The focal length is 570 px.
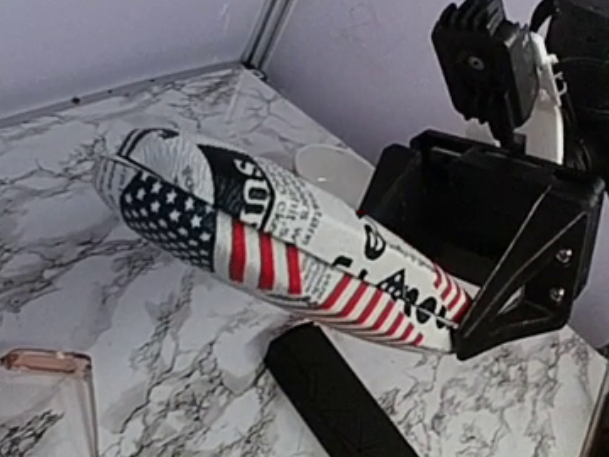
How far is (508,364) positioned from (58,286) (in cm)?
48.2

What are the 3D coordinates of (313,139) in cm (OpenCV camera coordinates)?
(1.3, -12.5, 79.8)

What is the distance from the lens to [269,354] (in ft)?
1.589

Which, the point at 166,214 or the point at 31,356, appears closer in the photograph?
the point at 166,214

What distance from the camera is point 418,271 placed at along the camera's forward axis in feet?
0.601

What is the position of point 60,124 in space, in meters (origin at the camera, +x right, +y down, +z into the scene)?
(-0.284, -0.121, 0.616)

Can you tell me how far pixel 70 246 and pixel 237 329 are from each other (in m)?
0.174

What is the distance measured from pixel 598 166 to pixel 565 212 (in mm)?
112

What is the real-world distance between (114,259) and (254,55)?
21.05 inches

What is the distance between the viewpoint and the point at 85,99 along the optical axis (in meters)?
0.701

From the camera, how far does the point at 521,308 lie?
0.232 meters

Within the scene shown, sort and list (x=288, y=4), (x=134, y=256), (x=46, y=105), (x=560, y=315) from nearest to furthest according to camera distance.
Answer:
(x=560, y=315) < (x=134, y=256) < (x=46, y=105) < (x=288, y=4)

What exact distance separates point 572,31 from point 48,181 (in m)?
0.493

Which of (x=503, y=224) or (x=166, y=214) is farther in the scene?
(x=503, y=224)

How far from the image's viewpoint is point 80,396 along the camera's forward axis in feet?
1.315

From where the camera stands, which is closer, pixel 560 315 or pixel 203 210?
pixel 203 210

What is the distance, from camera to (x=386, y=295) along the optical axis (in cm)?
17.6

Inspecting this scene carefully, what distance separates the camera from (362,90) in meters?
0.862

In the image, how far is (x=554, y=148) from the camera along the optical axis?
25.6cm

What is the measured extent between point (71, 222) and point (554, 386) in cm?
56.1

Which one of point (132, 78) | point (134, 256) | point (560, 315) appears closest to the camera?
point (560, 315)

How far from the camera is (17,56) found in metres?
0.568

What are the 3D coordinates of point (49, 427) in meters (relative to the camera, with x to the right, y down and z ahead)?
(-0.187, 0.145, 0.373)
